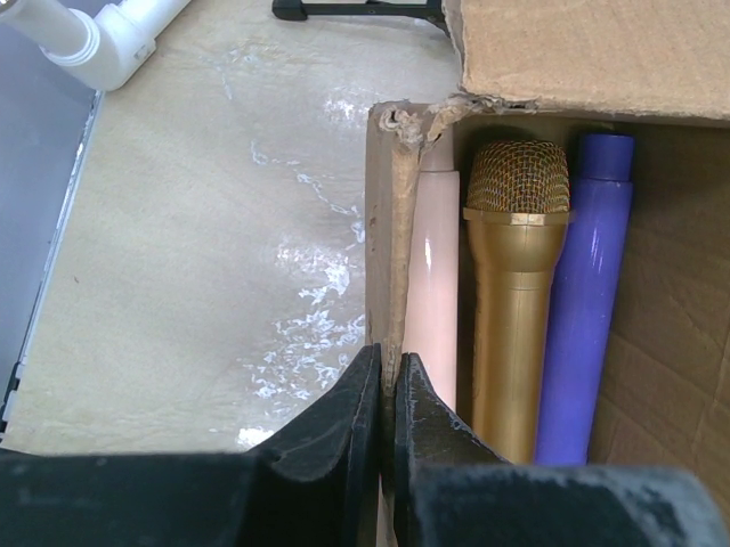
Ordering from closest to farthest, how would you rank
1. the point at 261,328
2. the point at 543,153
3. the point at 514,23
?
1. the point at 514,23
2. the point at 543,153
3. the point at 261,328

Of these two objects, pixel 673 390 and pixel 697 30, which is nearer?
pixel 697 30

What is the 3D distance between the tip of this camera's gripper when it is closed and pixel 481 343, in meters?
0.095

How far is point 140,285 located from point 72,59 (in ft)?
0.456

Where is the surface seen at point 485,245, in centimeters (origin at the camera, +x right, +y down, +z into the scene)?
(5.3, -1.2, 21.2)

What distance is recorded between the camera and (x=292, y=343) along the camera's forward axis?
1.111ft

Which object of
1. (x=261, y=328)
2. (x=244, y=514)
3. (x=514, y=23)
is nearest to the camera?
(x=244, y=514)

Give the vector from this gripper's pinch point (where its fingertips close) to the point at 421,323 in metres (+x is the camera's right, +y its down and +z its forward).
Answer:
(0.016, -0.003, 0.070)

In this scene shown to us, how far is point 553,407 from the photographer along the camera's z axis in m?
0.238

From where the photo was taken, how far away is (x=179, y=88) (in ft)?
1.134

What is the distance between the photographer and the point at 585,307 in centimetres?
22.6

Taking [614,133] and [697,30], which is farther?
[614,133]

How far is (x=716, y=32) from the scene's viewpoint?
11.8 centimetres

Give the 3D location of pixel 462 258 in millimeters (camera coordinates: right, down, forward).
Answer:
(47, -7, 230)

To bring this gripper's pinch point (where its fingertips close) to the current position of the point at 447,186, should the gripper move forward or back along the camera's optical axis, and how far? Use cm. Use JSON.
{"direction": "forward", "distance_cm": 5.8}

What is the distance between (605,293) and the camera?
224 millimetres

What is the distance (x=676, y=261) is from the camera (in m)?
0.200

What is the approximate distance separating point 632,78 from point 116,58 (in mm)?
313

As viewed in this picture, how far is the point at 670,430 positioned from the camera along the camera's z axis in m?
0.207

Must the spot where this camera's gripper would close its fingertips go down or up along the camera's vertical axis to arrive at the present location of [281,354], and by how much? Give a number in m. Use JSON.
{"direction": "down", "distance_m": 0.030}

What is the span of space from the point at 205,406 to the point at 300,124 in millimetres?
200

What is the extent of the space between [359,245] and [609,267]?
0.549ft

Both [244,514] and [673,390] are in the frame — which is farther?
[673,390]

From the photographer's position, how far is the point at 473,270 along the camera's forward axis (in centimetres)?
22.8

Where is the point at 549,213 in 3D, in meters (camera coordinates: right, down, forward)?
(0.078, -0.026, 0.202)

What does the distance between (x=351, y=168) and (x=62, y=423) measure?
0.255 meters

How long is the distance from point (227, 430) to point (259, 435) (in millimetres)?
21
